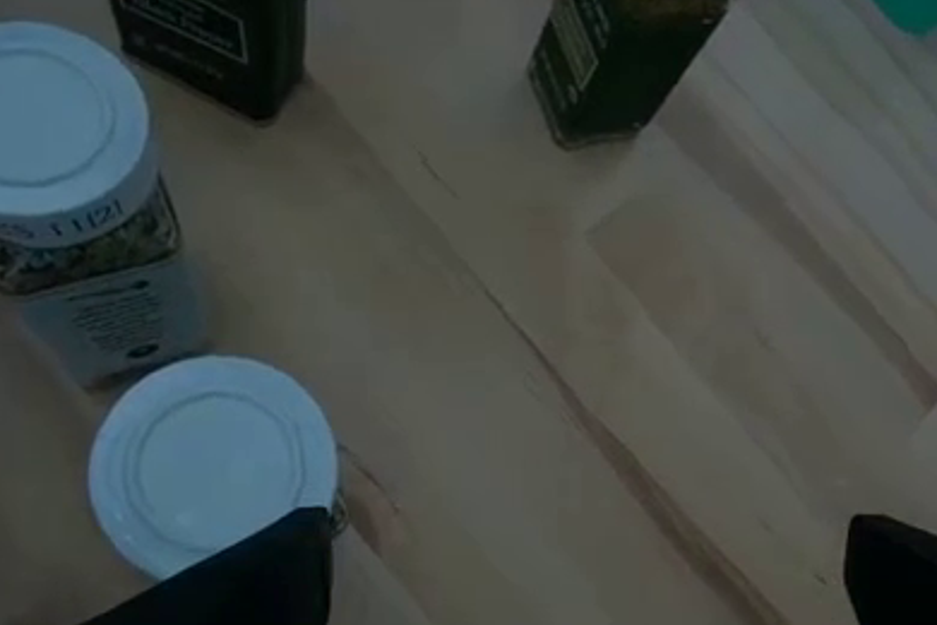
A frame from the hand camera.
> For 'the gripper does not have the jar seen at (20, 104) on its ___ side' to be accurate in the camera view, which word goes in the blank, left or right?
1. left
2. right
2
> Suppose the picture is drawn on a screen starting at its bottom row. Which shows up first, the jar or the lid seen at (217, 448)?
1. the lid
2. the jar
1
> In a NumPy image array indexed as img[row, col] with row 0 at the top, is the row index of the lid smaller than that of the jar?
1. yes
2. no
2
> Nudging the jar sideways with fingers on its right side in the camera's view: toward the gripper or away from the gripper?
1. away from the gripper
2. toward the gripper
1
